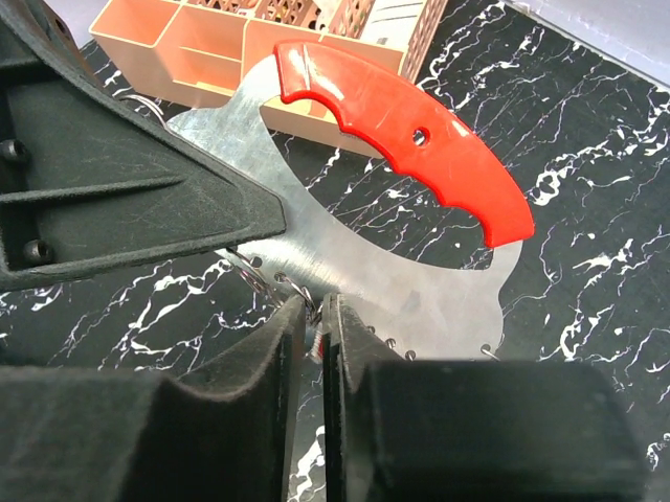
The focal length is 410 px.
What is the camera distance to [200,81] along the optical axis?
1.554 feet

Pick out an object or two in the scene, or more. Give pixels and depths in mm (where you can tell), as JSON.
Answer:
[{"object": "tiny red-headed key", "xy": [315, 346]}, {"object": "orange slotted organiser", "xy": [210, 31], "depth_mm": 433}, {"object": "red grip", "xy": [408, 116], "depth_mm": 143}, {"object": "flat silvery plate", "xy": [345, 246], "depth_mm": 147}]

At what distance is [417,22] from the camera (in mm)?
387

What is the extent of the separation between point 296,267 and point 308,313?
0.018 m

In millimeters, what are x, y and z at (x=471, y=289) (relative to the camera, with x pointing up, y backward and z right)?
(-13, -157, 52)

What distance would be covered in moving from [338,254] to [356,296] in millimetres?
17

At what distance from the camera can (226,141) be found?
0.449ft

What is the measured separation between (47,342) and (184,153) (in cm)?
38.2

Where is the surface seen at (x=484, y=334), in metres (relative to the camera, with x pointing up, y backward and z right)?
(-0.031, -0.161, 0.058)

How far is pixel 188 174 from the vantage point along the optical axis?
130 mm

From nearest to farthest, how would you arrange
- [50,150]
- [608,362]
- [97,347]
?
[50,150] → [608,362] → [97,347]

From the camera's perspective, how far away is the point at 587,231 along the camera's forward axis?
389 millimetres

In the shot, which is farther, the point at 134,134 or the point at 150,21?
the point at 150,21

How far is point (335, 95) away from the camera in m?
0.138

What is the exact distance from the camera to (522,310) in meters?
0.370

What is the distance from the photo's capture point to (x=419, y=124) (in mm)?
144

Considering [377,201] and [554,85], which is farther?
[554,85]

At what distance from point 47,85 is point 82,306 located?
0.352 m
